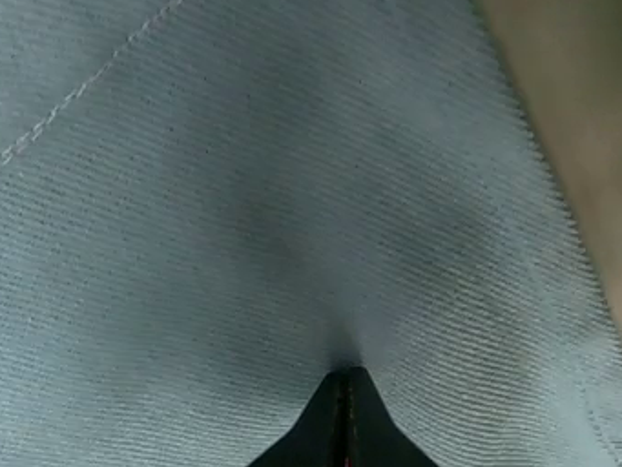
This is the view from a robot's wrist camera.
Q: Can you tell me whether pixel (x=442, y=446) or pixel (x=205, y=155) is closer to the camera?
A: pixel (x=205, y=155)
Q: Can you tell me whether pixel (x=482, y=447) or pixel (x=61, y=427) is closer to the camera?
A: pixel (x=61, y=427)
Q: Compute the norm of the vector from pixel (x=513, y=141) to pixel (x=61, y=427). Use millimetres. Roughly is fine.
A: around 99 millimeters
